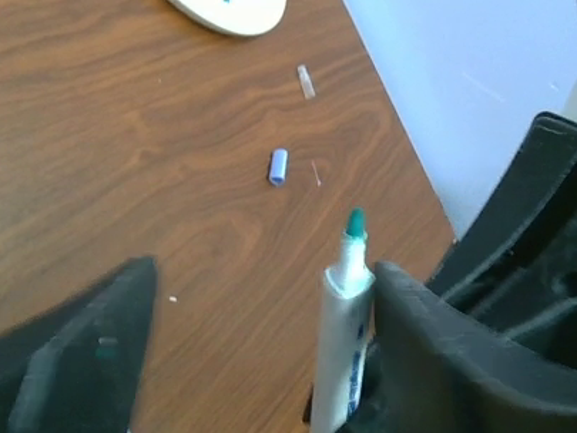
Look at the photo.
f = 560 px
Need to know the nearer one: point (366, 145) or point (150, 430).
point (150, 430)

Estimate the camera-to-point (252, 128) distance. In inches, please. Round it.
19

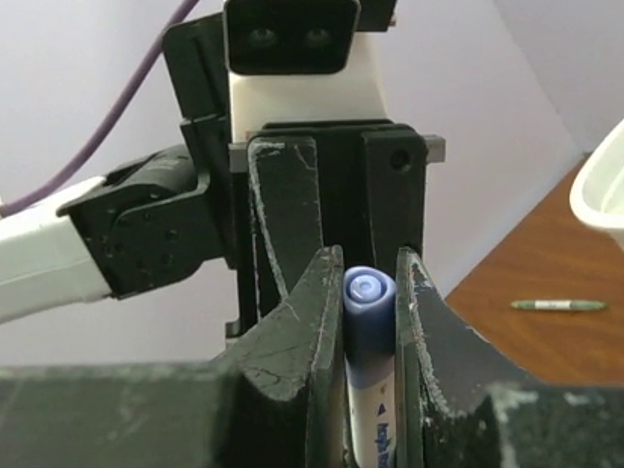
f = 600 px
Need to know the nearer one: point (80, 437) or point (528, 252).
point (80, 437)

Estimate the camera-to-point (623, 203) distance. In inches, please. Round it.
20

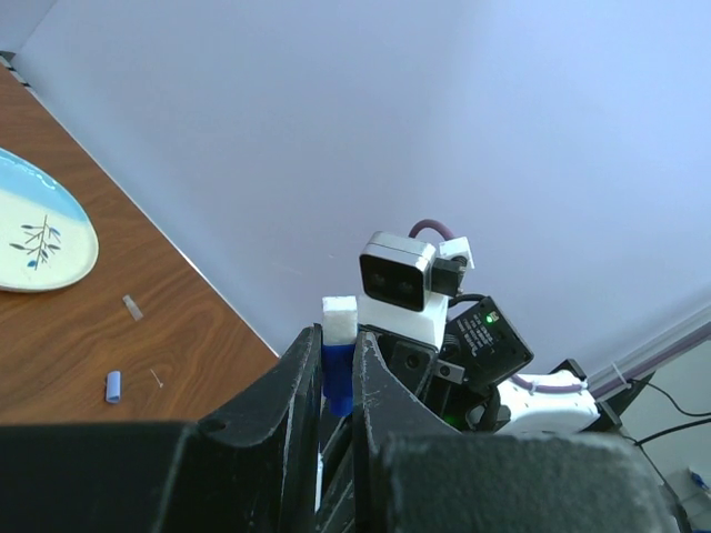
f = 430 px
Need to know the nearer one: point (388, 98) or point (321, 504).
point (321, 504)

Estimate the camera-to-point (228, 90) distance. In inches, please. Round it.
26

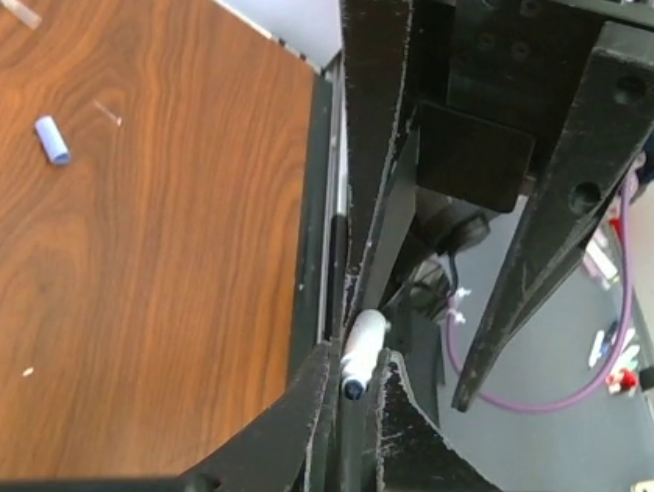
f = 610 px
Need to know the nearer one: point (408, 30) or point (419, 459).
point (419, 459)

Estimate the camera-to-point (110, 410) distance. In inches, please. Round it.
14

